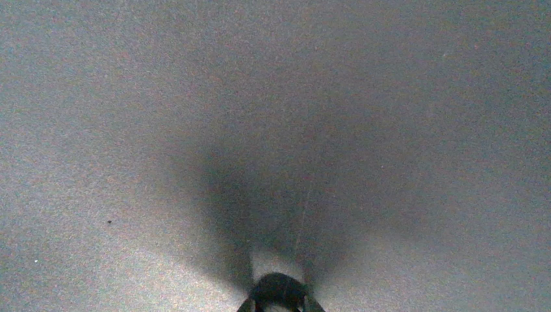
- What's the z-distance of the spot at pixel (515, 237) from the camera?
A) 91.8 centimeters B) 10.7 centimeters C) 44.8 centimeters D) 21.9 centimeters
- B)
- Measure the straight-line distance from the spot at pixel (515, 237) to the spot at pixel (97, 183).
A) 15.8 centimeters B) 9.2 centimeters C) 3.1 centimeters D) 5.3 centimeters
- A)
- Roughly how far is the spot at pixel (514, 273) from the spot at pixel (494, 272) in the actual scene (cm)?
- 0.8 centimeters
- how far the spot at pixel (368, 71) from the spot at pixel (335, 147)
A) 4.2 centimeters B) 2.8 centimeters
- B)
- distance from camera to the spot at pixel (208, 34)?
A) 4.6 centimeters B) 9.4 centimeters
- B)
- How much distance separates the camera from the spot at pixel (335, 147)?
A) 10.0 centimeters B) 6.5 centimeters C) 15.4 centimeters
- A)
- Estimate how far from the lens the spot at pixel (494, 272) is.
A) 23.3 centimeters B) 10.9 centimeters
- B)
